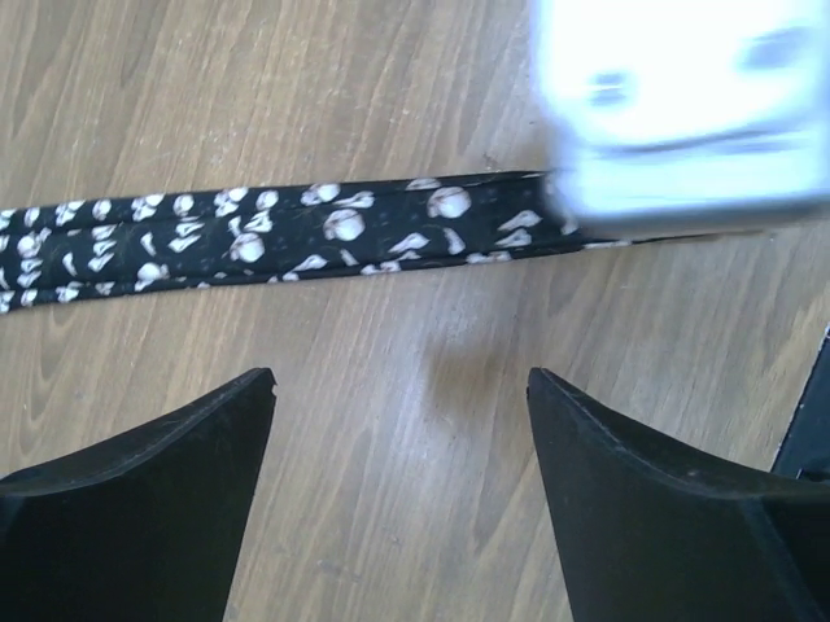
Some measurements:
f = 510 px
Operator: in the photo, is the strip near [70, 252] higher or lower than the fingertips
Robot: Higher
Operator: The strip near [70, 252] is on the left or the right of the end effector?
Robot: Left
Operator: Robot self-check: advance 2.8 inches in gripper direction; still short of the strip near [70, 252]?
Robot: Yes
